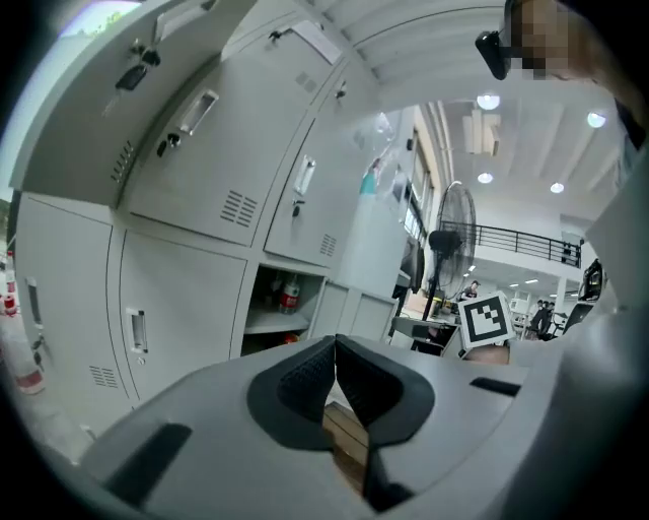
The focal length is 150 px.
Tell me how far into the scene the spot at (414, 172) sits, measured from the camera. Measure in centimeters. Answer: Approx. 316.1 cm
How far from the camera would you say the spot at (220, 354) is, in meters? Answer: Approx. 0.305 m
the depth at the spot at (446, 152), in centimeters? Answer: Approx. 340.4 cm
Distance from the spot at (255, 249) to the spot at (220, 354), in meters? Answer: Approx. 0.286 m
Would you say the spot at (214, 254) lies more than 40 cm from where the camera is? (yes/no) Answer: No
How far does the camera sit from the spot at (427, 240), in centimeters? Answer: Approx. 489.9 cm
